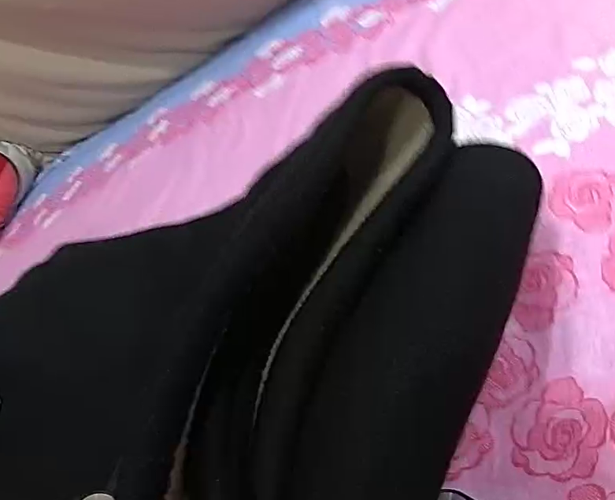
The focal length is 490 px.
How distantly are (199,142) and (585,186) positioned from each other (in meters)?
0.38

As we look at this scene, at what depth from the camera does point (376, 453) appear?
0.269ft

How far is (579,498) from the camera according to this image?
0.387 ft

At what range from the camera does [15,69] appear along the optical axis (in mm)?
632

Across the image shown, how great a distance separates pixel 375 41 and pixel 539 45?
17.0 centimetres

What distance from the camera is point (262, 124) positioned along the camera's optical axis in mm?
419

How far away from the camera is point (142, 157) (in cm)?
56.4

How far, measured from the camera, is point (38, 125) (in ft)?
2.50

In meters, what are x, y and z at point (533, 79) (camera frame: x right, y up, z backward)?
(0.136, 0.104, -0.258)

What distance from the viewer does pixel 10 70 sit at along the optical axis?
632 mm

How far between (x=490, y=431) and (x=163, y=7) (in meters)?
0.60

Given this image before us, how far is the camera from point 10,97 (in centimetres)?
68.7

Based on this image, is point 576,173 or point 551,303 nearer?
point 551,303

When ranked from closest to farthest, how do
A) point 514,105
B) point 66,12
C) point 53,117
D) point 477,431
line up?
point 477,431, point 514,105, point 66,12, point 53,117

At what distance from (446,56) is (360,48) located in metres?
0.11

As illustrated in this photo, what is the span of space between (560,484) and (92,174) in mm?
690

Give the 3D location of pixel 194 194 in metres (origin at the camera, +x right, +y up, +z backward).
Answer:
(-0.095, 0.048, -0.403)

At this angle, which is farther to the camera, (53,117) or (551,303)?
(53,117)

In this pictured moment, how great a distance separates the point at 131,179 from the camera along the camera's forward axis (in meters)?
0.53

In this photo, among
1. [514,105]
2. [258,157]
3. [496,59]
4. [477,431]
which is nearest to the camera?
[477,431]

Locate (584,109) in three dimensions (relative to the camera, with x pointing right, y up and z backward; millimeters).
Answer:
(147, 77, -220)

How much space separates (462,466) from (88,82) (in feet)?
2.41

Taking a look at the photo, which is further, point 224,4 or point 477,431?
point 224,4
